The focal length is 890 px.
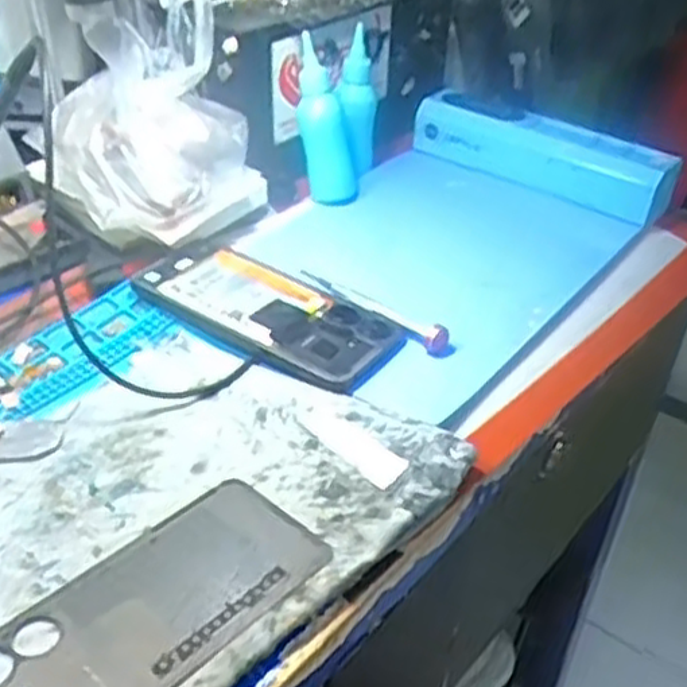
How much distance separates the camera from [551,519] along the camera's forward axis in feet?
2.977

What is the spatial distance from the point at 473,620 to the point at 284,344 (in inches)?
19.89

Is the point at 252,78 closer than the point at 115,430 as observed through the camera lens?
No

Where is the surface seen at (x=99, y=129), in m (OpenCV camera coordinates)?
(-0.160, -0.140, 0.585)

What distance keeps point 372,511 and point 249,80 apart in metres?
0.350

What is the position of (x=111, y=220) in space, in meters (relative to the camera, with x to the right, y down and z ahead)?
(-0.153, -0.081, 0.588)

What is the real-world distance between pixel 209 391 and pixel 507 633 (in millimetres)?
554

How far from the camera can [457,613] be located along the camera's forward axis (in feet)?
2.995

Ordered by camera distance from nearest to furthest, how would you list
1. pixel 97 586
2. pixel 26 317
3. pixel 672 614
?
pixel 97 586, pixel 26 317, pixel 672 614

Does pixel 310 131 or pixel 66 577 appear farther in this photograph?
pixel 310 131

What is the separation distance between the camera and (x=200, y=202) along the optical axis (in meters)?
0.606

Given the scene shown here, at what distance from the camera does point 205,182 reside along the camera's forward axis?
60.4cm

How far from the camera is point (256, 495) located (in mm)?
458

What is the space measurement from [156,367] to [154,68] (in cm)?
24.7

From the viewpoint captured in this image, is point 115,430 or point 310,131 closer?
point 115,430

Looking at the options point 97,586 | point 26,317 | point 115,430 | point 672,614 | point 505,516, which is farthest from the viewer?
point 672,614

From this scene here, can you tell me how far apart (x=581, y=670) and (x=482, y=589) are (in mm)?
537

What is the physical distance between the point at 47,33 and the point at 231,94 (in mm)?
161

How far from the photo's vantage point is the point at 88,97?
613mm

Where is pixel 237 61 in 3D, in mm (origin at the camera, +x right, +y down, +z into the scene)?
(-76, -201, 643)

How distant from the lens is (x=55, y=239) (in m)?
0.636

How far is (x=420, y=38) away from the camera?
772mm

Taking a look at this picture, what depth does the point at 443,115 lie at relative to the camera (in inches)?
30.03
